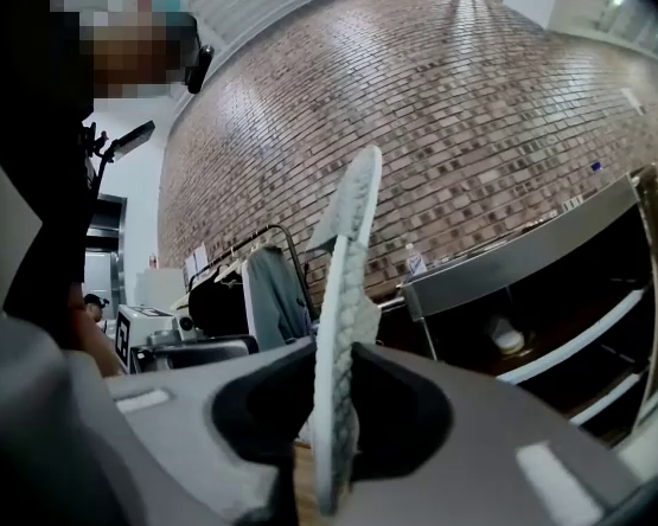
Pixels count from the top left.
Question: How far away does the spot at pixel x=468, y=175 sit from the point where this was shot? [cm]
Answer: 66.0 centimeters

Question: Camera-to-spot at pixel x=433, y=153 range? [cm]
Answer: 72.6 centimeters

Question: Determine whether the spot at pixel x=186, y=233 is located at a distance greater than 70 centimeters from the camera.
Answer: yes

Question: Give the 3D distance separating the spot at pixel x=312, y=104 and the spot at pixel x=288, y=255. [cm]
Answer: 110.0 centimeters

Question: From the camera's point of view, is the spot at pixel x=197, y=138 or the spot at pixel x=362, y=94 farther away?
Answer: the spot at pixel x=197, y=138

